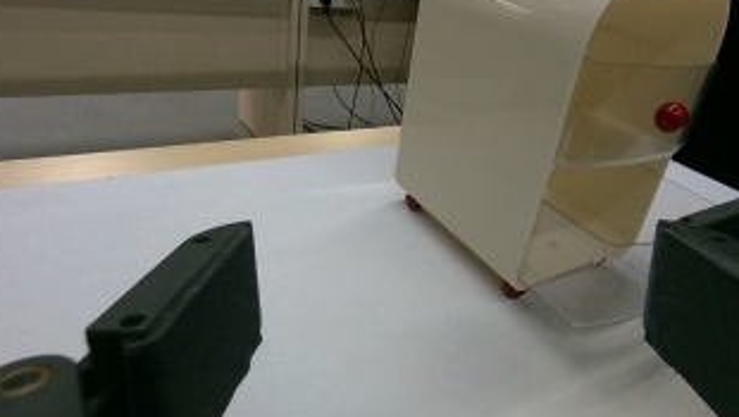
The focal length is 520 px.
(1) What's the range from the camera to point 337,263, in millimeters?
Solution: 363 millimeters
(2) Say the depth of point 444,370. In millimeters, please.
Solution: 284 millimeters
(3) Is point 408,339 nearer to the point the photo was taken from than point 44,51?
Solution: yes
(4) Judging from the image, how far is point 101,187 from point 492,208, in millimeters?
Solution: 301 millimeters
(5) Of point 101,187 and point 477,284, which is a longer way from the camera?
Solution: point 101,187
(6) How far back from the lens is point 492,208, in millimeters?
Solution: 335 millimeters
